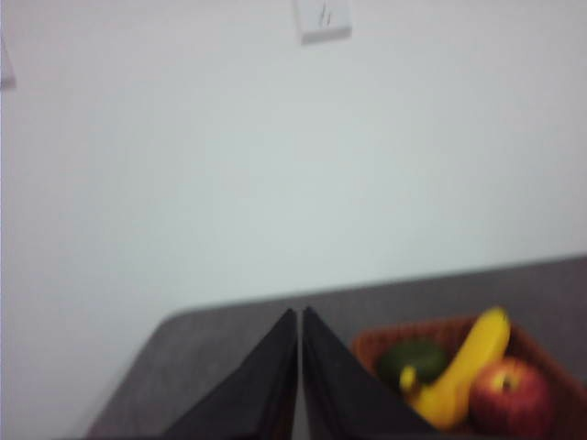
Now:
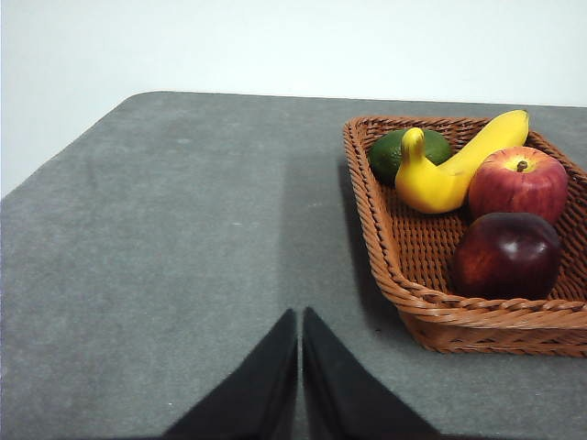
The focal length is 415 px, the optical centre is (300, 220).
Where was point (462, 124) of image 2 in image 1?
[453, 326]
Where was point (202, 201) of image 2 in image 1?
out of view
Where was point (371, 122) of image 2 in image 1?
[373, 338]
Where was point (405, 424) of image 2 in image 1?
on the gripper
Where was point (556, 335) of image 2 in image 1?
out of view
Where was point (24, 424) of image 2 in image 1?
out of view
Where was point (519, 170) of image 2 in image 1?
[505, 391]
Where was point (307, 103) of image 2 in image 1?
[316, 300]
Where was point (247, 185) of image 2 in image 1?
hidden
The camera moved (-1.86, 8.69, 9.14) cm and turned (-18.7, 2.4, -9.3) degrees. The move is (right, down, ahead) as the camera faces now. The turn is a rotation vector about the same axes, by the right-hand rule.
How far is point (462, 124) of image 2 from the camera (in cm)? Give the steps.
In image 1: (453, 326)
Lens distortion: small
Without the rotation = (453, 326) rotated by (18.7, -2.4, 9.3) degrees = (421, 209)
Shift in y = 209 - 124 = 85 px
Pixels from centre = 209 - 220 = -11 px
Depth = (focal length * move down - pixels from centre * move ahead) / shift = (415 * 8.69 - (-11) * 9.14) / 85 = (3606.35 - (-100.54)) / 85 = 3706.89 / 85 = 43.6 cm
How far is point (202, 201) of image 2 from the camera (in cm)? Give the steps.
In image 1: out of view, so can't triangulate
Depth: about 40.3 cm
